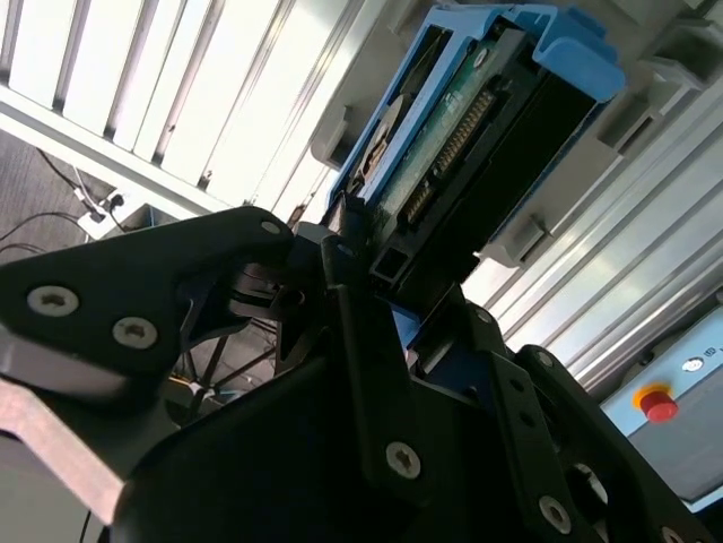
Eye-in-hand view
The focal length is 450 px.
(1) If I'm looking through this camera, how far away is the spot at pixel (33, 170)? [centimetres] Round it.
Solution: Somewhere near 126 cm.
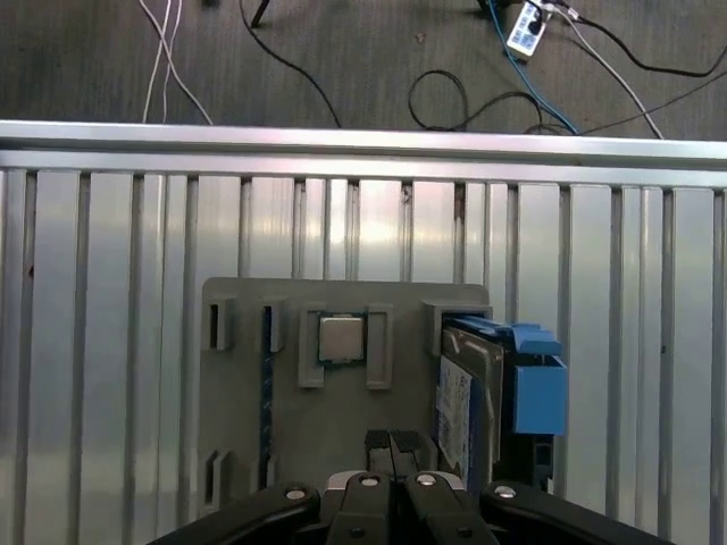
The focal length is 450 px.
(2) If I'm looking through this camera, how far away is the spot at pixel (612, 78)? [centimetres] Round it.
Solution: Somewhere near 121 cm.
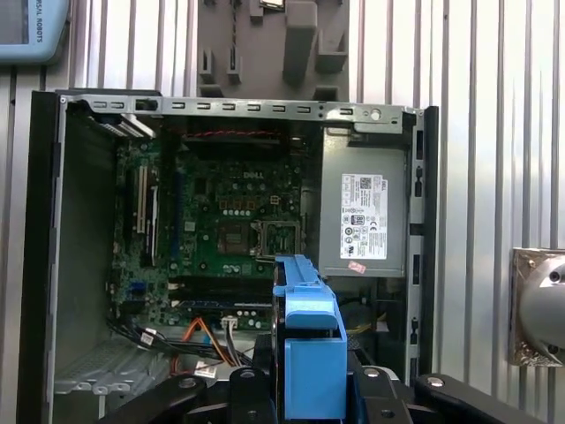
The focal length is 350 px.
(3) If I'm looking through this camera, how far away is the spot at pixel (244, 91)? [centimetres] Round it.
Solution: Somewhere near 48 cm.
